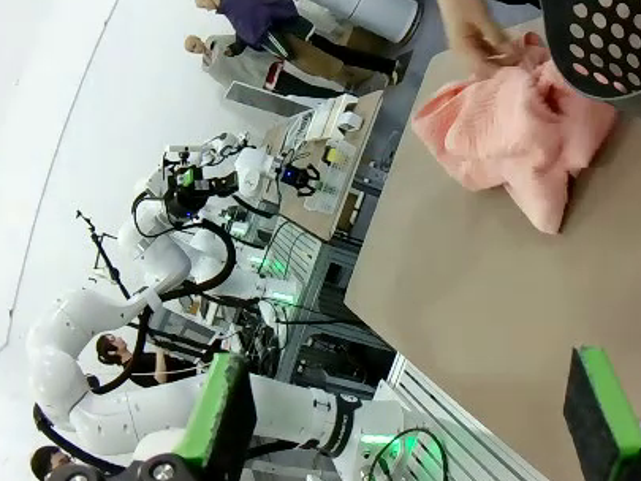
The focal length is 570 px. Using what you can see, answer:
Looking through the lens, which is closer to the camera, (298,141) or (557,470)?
(557,470)

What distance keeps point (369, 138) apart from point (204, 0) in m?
2.171

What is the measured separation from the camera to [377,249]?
117.3 centimetres

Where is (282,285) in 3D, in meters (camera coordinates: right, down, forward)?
(-0.144, 0.170, 2.147)

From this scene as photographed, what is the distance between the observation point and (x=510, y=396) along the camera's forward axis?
63.1cm

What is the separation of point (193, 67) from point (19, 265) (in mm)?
1923

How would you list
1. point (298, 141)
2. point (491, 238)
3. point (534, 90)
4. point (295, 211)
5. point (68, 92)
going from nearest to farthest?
point (534, 90) < point (491, 238) < point (295, 211) < point (298, 141) < point (68, 92)

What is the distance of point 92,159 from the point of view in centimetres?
382.1

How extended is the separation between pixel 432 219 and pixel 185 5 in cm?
339.8

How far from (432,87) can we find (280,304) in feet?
3.735

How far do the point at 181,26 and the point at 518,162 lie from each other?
11.906 feet

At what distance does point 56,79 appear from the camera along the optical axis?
3.650 metres

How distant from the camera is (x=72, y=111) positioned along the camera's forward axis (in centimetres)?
371.7

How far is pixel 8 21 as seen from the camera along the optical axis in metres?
3.461

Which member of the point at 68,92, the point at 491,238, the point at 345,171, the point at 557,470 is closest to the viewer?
the point at 557,470

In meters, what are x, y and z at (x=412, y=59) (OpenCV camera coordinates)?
(0.619, -1.250, 3.776)

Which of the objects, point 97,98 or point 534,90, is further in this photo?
point 97,98

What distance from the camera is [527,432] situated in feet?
1.902

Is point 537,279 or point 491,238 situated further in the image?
point 491,238

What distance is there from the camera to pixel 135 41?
12.188ft

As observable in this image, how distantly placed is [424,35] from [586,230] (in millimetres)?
3403

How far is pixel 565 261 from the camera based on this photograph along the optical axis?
2.011 ft

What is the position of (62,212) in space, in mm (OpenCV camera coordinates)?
(-1866, -178, 3850)
